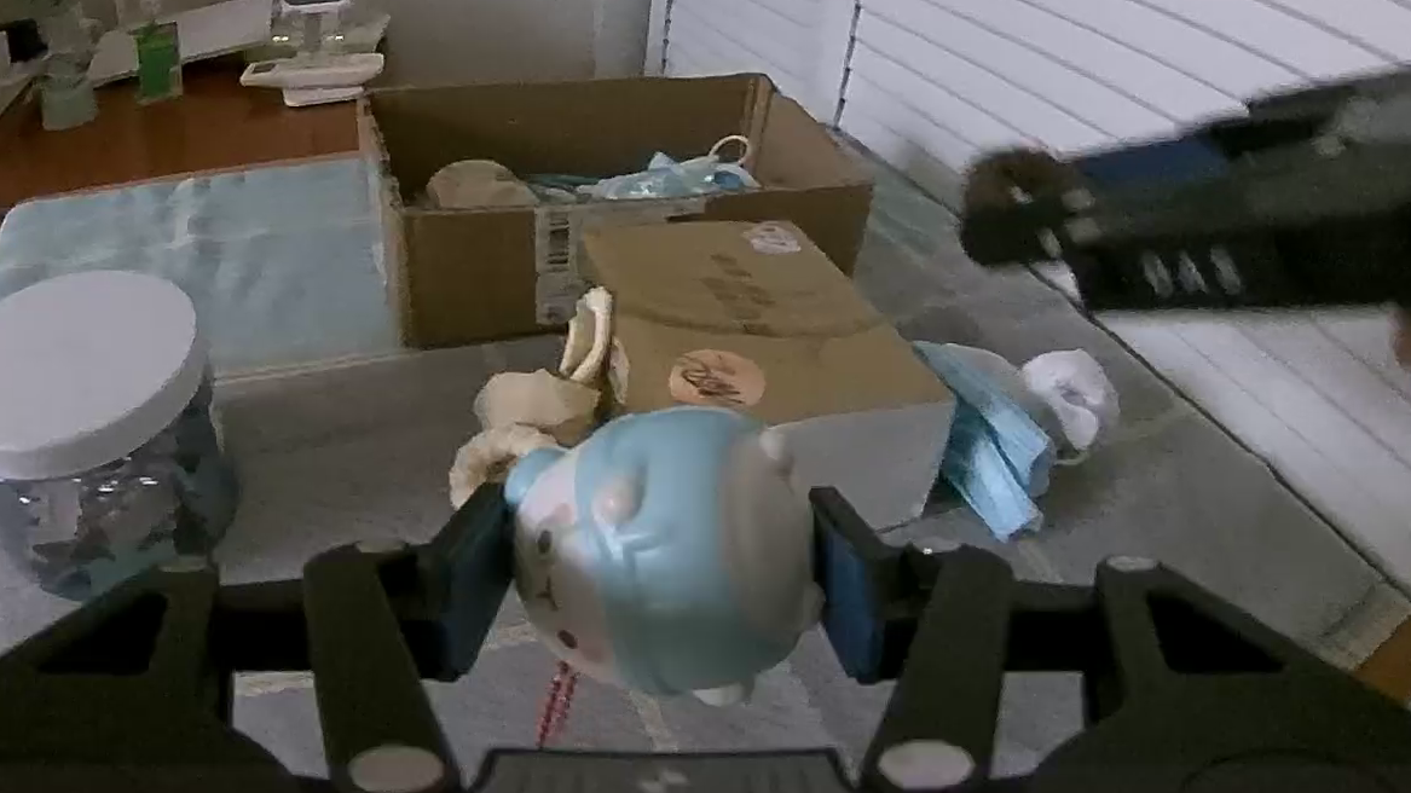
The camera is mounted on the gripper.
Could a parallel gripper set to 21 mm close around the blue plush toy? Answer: no
